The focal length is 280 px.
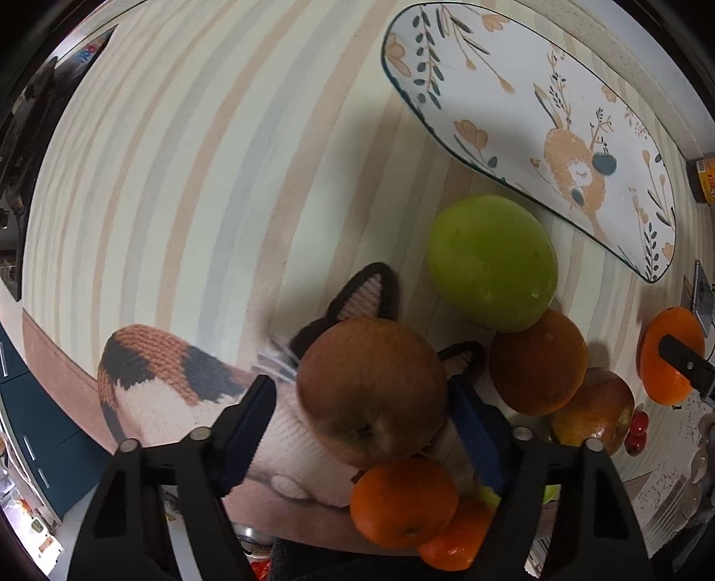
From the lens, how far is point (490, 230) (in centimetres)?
8.9

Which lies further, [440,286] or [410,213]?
[410,213]

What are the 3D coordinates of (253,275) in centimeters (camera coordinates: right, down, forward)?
(-5.6, -1.5, 13.7)

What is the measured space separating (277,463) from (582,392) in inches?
7.72

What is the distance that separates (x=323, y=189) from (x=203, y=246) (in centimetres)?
7.4

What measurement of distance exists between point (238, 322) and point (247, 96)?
139 mm

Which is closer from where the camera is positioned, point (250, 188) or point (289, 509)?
point (250, 188)

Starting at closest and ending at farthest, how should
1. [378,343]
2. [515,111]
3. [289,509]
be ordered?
[378,343] → [515,111] → [289,509]

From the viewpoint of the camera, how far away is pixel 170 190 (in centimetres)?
12.9

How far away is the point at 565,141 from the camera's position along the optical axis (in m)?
0.121

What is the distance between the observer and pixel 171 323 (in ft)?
0.457

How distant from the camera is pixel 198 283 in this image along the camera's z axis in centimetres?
13.7

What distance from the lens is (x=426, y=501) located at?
11.0 cm

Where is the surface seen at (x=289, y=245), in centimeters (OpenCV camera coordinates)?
(-3.6, -3.0, 13.6)

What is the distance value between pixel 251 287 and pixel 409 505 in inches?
5.51

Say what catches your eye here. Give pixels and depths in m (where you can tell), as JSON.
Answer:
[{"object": "green apple", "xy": [491, 259], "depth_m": 0.088}, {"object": "red-brown apple", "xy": [370, 393], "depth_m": 0.088}, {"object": "knitted cat mat", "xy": [170, 380], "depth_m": 0.143}, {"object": "red-yellow apple", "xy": [594, 410]}]

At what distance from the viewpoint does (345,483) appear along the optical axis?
15.3 cm

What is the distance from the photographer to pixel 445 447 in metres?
0.152
